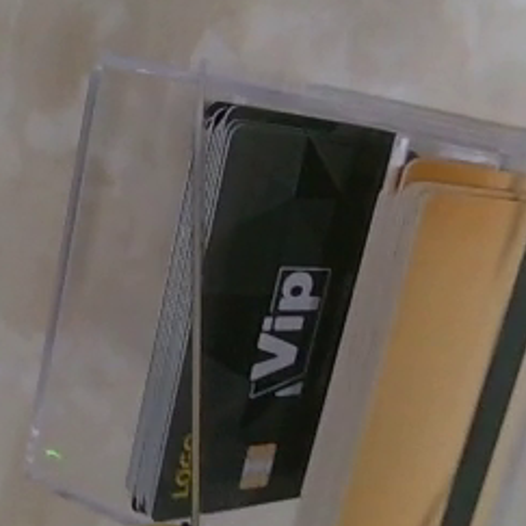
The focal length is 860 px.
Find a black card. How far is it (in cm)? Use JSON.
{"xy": [304, 178], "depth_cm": 17.2}
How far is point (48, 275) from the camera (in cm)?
28.1
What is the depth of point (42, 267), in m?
0.282
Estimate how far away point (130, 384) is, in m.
0.266
